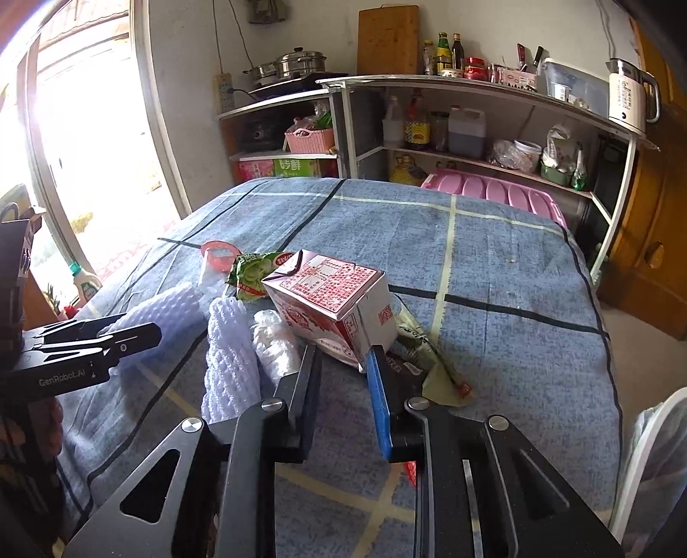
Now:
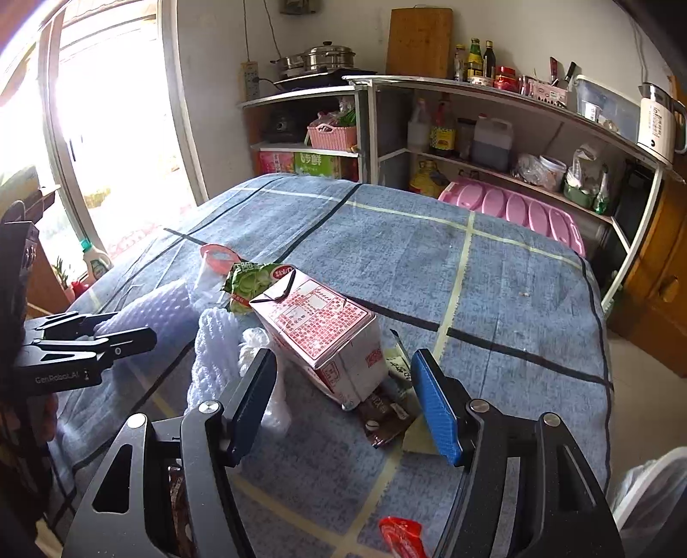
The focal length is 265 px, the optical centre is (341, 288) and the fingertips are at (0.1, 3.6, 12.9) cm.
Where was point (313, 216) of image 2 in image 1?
[303, 211]
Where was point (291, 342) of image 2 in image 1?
[310, 304]
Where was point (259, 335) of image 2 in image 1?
[270, 316]
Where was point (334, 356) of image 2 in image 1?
[353, 308]
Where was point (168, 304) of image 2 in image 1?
[174, 303]
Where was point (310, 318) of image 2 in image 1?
[324, 283]
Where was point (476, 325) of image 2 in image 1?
[470, 290]
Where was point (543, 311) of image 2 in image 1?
[531, 274]
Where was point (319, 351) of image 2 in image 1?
[339, 305]
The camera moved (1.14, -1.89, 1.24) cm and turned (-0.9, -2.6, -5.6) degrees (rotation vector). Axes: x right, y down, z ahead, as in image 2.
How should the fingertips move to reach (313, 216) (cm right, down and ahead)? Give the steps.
Same point in image 1: (303, 211)
Lens distortion: small
Without the rotation = (303, 211) rotated by (0.9, 2.6, 5.6) degrees = (323, 204)
Disparity in y = 204 - 216 = -12 px
Pixels from centre = 204 - 288 = -84 px
Depth = (focal length · move down - pixels from centre · move ahead) / disparity = (265 · (-1.89) - (-84) · 1.24) / (-12) = (-500.85 - (-104.16)) / (-12) = -396.69 / (-12) = 33.1 cm
Right of the camera ≈ -3.7 cm
Down from the camera ≈ -9.4 cm
Offset = (right, down, depth) - fingertips = (-3.7, -9.4, 33.1) - (0.1, 3.6, 12.9) = (-3.8, -13.0, 20.2) cm
Between the fingers? no
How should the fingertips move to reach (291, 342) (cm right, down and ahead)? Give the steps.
Same point in image 1: (310, 304)
Lens distortion: small
Without the rotation = (310, 304) rotated by (0.9, 2.6, 5.6) degrees = (321, 297)
Disparity in y = 297 - 342 = -45 px
Pixels from centre = 297 - 288 = 9 px
Depth = (focal length · move down - pixels from centre · move ahead) / disparity = (265 · (-1.89) - 9 · 1.24) / (-45) = (-500.85 - 11.16) / (-45) = -512.01 / (-45) = 11.4 cm
Right of the camera = (x - centre x) · depth / focal length = (291 - 341) · 11.4 / 265 = -2.2 cm
Down from the camera = (y - centre y) · depth / focal length = (342 - 288) · 11.4 / 265 = 2.3 cm
Offset = (right, down, depth) - fingertips = (-2.2, 2.3, 11.4) - (0.1, 3.6, 12.9) = (-2.3, -1.3, -1.5) cm
Between the fingers? maybe
